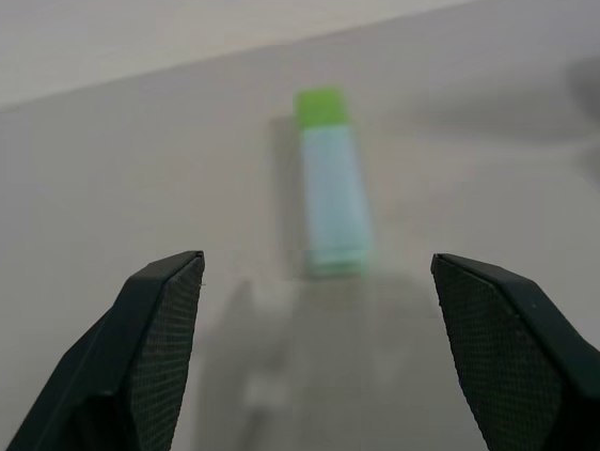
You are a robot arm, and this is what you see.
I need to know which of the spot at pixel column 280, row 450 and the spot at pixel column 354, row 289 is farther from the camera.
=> spot at pixel column 354, row 289
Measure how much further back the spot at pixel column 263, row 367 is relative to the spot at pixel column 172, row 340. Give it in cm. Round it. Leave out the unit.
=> 5
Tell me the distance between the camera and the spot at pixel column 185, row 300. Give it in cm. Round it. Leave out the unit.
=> 9
